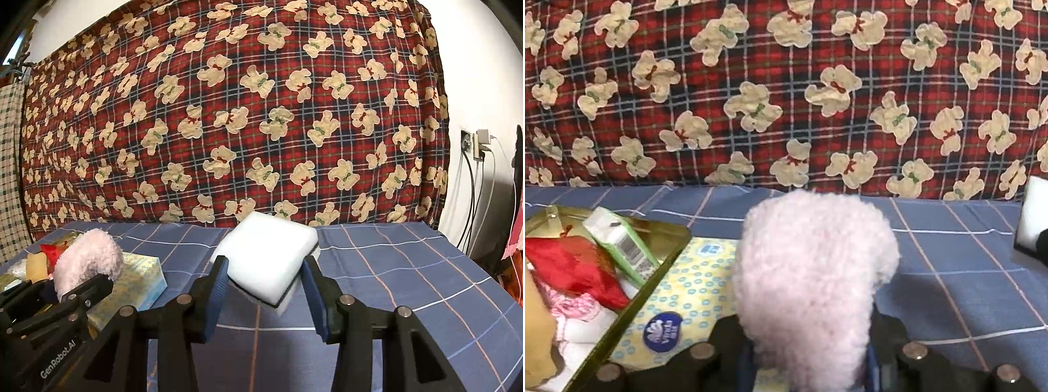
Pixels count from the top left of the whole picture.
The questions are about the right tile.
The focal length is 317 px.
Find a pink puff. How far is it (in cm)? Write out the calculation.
Position in the image: (812, 287)
Endpoints: (734, 263), (872, 311)
Size in pixels = √((872 - 734)² + (311 - 263)²) = 146 px
Physical size ≈ 4.5 cm
Depth = focal length × physical size / size in pixels = 317 × 4.5 / 146 = 9.8 cm
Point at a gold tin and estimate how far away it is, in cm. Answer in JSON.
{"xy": [647, 287], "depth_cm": 17.5}
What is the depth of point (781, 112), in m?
0.411
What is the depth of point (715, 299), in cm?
16.9
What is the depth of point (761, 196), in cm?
43.5
